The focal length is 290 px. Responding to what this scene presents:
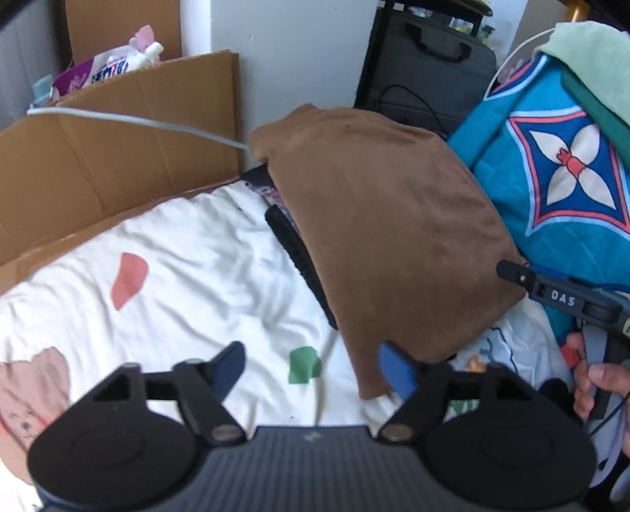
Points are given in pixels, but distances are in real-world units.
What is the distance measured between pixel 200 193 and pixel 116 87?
20.3 centimetres

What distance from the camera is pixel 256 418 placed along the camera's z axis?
26.3 cm

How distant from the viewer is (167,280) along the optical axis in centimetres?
31.7

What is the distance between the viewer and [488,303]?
27.9 centimetres

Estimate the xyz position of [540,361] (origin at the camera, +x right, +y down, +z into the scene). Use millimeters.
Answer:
(319, 113, 300)

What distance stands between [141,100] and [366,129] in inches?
11.25

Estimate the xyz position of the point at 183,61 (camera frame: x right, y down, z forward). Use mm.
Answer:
(-151, -261, 252)

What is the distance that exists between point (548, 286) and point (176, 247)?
1.330ft

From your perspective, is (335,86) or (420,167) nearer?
(420,167)

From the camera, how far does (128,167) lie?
34.2cm

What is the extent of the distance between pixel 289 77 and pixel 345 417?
44.9cm

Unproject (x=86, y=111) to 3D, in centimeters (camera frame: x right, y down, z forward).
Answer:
(-27.8, -21.0, 23.6)

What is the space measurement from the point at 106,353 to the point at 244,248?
0.210 meters

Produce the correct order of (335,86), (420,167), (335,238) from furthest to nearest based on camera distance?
(335,86), (420,167), (335,238)

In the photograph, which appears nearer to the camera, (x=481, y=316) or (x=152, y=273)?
(x=481, y=316)

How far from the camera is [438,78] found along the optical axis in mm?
549

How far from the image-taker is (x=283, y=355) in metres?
0.293

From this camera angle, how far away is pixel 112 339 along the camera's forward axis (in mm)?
272

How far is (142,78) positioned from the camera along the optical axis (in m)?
0.244

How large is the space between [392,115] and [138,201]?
0.622m

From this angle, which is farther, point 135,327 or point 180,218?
point 180,218

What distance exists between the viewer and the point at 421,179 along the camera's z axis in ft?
1.023

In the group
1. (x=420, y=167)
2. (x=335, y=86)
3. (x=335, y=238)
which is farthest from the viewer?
(x=335, y=86)
